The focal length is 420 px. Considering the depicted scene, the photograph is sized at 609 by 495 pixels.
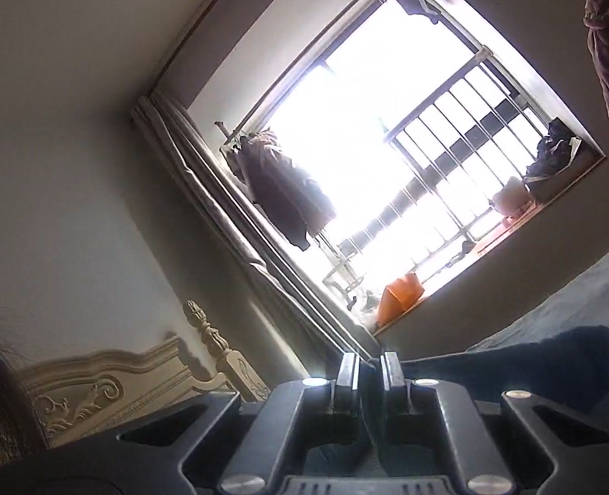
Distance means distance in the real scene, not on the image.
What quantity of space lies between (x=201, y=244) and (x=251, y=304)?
20.46 inches

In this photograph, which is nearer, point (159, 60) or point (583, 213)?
point (583, 213)

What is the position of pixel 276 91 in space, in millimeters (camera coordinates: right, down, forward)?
(-213, -1082, 2795)

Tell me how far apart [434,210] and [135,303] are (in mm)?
1832

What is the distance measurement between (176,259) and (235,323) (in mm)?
530

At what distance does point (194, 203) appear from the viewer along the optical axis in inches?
101.02

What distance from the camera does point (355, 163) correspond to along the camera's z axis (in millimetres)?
2794

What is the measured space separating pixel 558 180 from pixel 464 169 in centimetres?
78.1

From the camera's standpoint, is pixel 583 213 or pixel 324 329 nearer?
pixel 583 213

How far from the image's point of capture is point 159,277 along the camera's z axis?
2.284 metres

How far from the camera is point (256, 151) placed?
2.816 metres

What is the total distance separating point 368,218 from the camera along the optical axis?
2.790 meters

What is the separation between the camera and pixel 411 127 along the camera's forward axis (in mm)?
2573

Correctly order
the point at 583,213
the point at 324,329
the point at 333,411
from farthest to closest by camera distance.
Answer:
the point at 324,329 > the point at 583,213 > the point at 333,411

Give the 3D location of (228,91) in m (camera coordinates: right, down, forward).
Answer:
(-0.552, -1.081, 2.766)

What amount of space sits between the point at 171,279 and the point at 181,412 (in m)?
2.368

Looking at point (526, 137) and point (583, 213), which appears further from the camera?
point (526, 137)

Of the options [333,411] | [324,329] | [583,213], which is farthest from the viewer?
[324,329]

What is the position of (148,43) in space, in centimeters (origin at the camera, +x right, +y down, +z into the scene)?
(-103.9, -131.3, 234.9)

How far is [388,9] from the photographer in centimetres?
243.9

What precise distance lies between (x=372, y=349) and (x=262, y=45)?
198.7cm

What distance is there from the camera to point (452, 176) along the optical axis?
97.24 inches

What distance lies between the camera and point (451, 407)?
79mm
